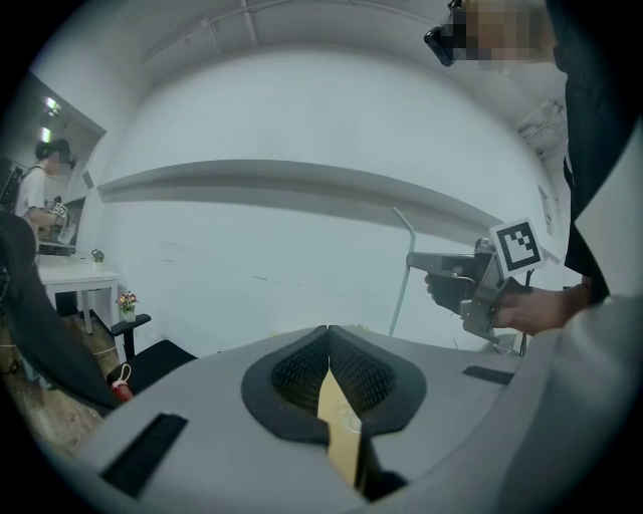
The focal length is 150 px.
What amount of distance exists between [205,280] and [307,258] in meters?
0.546

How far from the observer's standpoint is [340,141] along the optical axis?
0.566 m

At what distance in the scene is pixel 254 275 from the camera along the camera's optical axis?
2.210 ft

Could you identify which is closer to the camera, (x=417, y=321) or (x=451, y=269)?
(x=451, y=269)

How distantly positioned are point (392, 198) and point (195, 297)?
1166 millimetres

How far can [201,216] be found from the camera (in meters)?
0.681

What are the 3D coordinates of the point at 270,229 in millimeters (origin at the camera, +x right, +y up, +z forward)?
(-248, 126, 692)

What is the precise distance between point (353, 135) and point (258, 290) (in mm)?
839

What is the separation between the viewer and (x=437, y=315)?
0.704 meters

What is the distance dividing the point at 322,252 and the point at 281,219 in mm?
249

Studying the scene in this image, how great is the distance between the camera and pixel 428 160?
0.583 metres

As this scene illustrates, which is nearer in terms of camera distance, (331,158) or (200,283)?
(331,158)

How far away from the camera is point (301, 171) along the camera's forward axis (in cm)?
62.1

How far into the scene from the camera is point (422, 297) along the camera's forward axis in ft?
2.318

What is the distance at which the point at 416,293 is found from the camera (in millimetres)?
706

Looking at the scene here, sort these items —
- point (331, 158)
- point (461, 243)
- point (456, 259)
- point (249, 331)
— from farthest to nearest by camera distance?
1. point (461, 243)
2. point (249, 331)
3. point (331, 158)
4. point (456, 259)

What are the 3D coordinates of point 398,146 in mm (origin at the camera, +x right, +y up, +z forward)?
(354, 518, 579)

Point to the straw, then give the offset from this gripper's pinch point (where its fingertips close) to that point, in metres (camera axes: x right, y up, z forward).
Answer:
(404, 281), offset (0.402, -0.077, 0.597)
